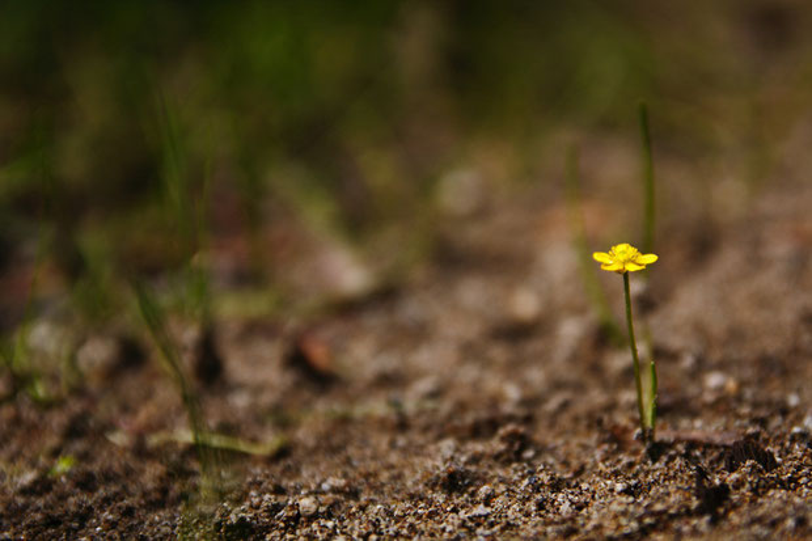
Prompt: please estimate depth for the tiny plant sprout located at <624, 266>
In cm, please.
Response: 17.6 centimeters

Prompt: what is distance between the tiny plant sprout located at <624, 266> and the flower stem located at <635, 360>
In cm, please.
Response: 1.7 centimeters

